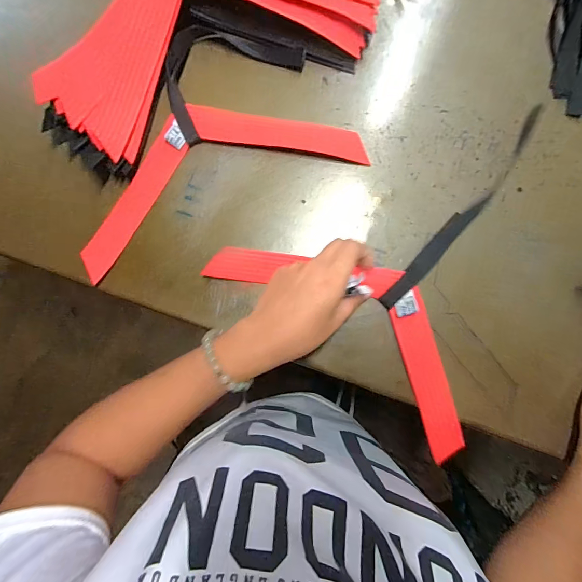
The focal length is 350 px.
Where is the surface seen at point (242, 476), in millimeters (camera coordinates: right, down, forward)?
(-33, 125, 235)

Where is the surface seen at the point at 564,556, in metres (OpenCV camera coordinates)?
(0.248, 0.240, 0.316)

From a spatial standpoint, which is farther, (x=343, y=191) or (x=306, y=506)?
(x=343, y=191)

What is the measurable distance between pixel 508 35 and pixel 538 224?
0.658 ft

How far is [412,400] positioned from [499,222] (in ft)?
0.657

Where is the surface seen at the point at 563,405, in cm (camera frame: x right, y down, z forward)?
(26.6, 11.2, 34.1)

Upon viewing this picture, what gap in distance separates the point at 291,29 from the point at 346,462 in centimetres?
41.6

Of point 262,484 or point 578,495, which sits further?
point 578,495

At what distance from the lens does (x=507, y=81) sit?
361mm

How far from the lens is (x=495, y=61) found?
0.361m

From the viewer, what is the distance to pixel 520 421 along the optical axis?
1.125ft

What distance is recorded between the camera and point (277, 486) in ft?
0.772

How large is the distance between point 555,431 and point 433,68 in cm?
38.3

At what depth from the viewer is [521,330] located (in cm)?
35.2

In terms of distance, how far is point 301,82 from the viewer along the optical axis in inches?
14.55

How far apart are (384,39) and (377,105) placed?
0.068 metres

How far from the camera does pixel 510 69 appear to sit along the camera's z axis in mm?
361

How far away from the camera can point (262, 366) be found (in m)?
0.286

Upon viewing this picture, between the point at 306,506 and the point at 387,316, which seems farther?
the point at 387,316

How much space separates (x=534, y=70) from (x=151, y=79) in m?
0.392

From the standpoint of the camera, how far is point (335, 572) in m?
0.198
